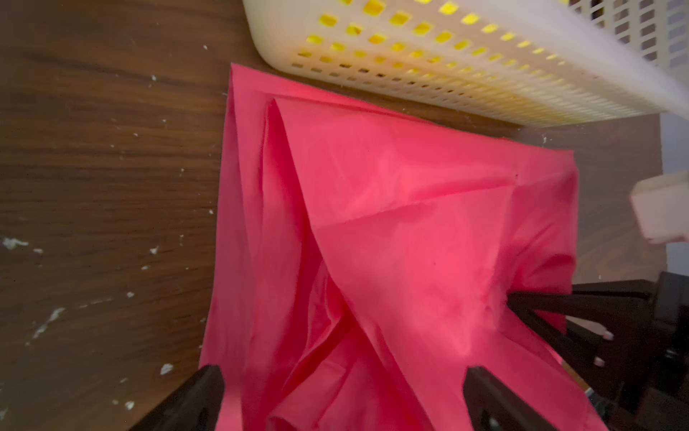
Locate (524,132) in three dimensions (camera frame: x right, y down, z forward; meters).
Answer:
(0.187, -0.098, 0.253)

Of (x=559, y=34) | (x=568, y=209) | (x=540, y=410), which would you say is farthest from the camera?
(x=568, y=209)

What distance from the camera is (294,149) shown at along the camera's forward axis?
0.390ft

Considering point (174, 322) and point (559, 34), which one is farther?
point (174, 322)

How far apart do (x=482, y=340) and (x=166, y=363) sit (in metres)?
0.203

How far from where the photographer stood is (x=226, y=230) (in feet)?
0.413

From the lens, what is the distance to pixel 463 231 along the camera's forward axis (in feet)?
0.538

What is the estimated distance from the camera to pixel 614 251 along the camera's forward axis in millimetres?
346

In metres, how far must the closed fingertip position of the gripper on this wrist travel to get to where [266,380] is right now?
0.053

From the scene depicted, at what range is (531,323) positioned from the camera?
19.6 cm

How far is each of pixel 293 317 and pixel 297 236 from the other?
0.134 feet

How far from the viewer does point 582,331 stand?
0.607ft

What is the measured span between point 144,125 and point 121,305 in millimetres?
78

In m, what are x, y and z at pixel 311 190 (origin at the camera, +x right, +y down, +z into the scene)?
(-0.017, -0.019, 0.122)

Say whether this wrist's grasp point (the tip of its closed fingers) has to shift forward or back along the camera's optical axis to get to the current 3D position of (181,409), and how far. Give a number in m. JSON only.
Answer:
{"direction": "back", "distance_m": 0.026}

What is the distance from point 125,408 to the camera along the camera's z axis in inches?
4.27

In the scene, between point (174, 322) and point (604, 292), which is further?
point (604, 292)

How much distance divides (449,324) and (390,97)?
15.3 cm

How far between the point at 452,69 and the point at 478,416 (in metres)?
0.140

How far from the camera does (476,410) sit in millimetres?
82

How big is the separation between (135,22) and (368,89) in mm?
121

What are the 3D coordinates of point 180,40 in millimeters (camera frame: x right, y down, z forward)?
(-82, -90, 121)

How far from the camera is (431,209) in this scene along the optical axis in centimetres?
15.0

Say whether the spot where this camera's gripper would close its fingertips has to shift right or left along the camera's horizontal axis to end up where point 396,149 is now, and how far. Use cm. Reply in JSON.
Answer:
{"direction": "right", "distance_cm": 2.8}

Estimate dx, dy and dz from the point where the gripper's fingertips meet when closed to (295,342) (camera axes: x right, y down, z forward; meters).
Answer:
(-0.027, 0.005, 0.035)

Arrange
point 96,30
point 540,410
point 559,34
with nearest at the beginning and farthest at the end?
point 559,34 → point 96,30 → point 540,410

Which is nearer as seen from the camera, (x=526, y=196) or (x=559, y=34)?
(x=559, y=34)
